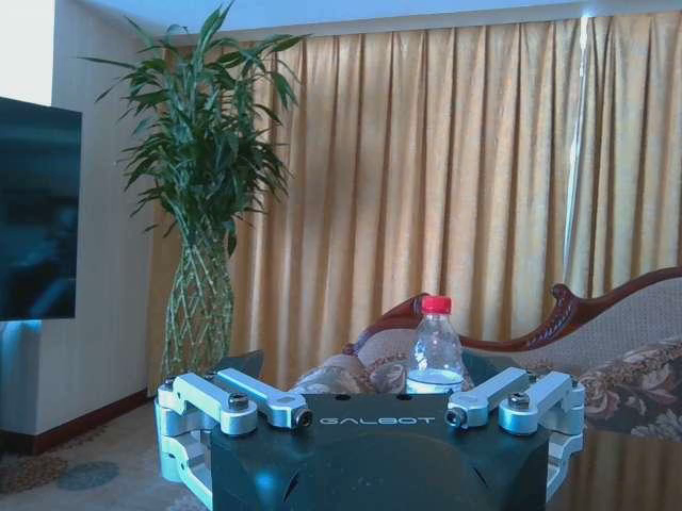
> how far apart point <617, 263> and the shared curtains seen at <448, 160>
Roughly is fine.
1.0 m
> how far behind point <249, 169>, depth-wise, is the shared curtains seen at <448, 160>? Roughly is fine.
0.4 m
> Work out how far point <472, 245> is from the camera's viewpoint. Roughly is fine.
2.3 m
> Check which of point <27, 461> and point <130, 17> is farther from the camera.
point <130, 17>
